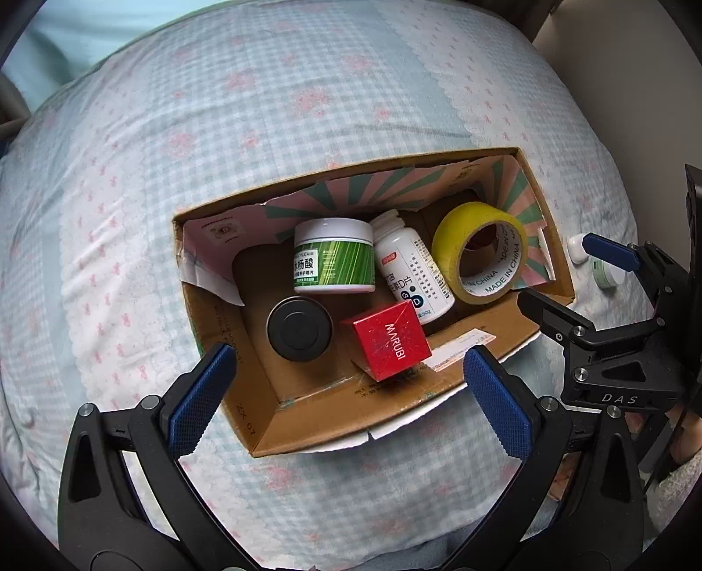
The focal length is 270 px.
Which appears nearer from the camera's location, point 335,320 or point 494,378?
point 494,378

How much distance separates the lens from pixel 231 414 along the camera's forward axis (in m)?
0.141

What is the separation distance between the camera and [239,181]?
10.17 inches

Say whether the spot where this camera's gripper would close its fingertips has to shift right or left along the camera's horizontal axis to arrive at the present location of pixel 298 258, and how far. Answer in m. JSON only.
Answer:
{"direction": "left", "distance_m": 0.041}

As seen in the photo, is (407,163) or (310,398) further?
(310,398)

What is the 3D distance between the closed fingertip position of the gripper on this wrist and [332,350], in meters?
0.125

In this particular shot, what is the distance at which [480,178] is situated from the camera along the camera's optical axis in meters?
0.267

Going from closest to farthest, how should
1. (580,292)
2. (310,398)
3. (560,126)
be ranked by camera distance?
(310,398) < (580,292) < (560,126)

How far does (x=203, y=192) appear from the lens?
0.251m

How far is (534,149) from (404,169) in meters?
0.321

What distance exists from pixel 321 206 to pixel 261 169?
0.335ft

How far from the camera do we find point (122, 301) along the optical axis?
8.58 inches

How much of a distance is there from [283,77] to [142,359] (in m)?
0.382

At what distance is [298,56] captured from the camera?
0.294 metres

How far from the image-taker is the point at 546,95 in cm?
37.1

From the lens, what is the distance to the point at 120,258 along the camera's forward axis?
0.735 feet

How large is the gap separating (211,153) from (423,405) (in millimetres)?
320

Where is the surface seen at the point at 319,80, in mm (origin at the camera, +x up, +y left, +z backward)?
(247, 42, -290)

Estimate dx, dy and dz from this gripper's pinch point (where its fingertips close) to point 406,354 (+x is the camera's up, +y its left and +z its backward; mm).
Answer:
(-18, -35, -30)

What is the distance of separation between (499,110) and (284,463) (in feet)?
1.852

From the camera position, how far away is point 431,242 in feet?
0.913

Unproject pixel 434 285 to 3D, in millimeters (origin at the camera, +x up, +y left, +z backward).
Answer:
(-14, -73, -229)

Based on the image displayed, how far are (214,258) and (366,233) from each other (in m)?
0.125

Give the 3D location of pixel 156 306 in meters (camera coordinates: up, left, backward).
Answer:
(-0.039, 0.202, -0.227)

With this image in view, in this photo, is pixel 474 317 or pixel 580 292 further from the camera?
pixel 580 292

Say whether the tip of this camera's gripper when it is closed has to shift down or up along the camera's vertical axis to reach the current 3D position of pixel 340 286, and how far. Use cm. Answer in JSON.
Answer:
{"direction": "up", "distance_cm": 2.2}

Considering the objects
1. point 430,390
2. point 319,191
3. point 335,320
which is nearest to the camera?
point 430,390
